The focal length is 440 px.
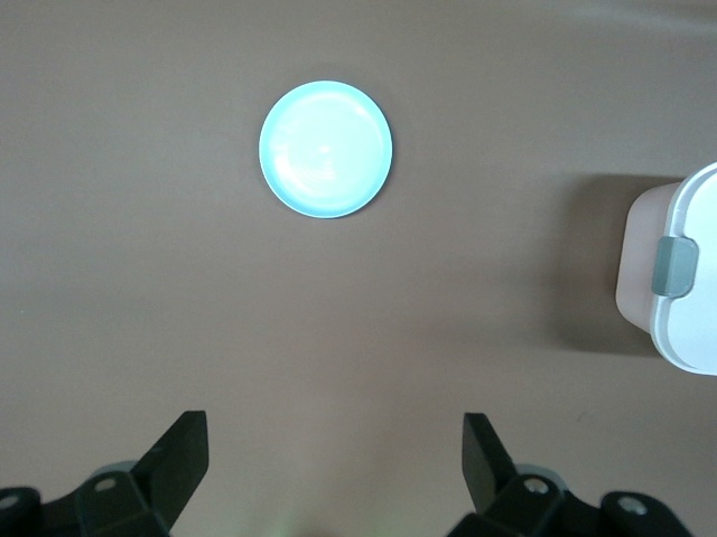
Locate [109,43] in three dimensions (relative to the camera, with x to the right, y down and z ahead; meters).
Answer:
(-0.361, -0.329, 0.614)

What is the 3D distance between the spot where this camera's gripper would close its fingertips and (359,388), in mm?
516

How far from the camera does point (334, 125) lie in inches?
23.88

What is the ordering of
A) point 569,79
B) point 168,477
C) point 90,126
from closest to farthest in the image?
point 168,477
point 569,79
point 90,126

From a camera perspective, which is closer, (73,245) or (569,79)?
(569,79)

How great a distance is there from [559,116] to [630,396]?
1.395 feet

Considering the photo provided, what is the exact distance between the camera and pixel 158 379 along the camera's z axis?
0.683m

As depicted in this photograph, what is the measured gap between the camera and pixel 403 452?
2.226 ft

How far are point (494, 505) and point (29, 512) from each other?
0.342ft

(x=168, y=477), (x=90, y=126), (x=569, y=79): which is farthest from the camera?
(x=90, y=126)

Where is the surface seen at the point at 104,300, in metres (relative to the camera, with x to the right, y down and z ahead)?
(-0.399, 0.042, 0.669)

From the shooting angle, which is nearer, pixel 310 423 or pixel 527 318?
pixel 527 318

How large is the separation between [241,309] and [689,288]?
1.877 ft

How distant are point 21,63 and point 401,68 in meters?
0.548

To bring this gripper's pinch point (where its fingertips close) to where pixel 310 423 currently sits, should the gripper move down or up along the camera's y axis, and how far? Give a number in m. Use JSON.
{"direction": "down", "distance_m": 0.174}

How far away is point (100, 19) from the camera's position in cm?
61.0

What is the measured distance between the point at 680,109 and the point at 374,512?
2.445 ft

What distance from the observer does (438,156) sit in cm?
61.1

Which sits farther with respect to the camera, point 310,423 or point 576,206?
point 310,423

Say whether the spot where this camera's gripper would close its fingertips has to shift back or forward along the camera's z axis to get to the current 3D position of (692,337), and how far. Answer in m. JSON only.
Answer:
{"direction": "forward", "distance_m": 0.310}

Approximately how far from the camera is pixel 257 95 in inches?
24.13

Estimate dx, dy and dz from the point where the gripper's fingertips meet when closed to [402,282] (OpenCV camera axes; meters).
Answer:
(0.070, -0.049, 0.476)

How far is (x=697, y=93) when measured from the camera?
58.0 centimetres

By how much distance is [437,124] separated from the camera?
1.986ft

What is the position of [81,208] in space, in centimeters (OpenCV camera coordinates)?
(-42.4, -9.8, 65.0)

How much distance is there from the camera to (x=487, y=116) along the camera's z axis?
0.600m

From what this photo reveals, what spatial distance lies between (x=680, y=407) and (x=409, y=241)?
0.478 m
